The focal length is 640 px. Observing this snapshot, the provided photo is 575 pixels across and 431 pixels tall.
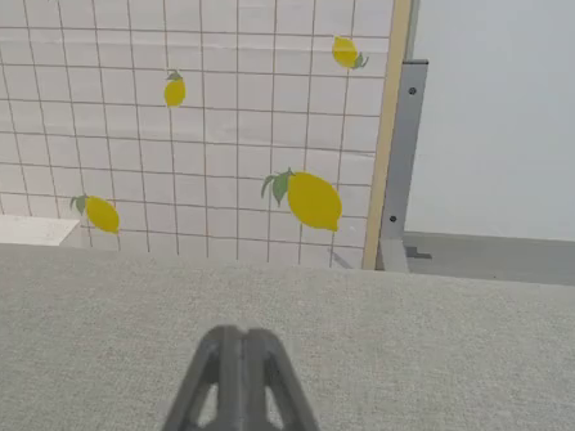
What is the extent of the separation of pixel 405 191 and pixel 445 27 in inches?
10.31

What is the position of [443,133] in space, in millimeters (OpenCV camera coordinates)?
(255, -132, 1098)

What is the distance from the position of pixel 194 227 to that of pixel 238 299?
598 millimetres

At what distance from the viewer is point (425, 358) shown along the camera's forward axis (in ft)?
1.171

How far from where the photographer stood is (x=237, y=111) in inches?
35.87

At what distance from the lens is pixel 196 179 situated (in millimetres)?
959

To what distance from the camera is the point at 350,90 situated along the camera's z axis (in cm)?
88.6

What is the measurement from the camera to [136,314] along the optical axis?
1.245 ft

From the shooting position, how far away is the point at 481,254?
1182 mm

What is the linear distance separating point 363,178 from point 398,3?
0.233 m

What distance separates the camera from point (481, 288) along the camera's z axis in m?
0.452

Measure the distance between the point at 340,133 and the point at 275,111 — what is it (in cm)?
9.4

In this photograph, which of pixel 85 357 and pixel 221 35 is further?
pixel 221 35

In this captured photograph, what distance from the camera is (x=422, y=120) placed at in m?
1.091

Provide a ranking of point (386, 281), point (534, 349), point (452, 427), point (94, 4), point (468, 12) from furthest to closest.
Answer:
point (468, 12) → point (94, 4) → point (386, 281) → point (534, 349) → point (452, 427)

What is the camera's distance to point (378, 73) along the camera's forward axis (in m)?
0.876

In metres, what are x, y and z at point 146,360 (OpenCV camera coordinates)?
(-0.076, 0.079, 0.335)

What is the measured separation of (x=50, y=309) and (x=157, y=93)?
1.898 ft

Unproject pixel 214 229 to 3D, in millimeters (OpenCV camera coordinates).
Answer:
(-113, 23, 993)

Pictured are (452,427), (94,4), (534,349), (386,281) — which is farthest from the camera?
(94,4)

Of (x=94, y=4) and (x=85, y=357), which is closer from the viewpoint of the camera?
(x=85, y=357)

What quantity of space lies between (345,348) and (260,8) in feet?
1.970

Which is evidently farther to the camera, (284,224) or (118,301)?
(284,224)
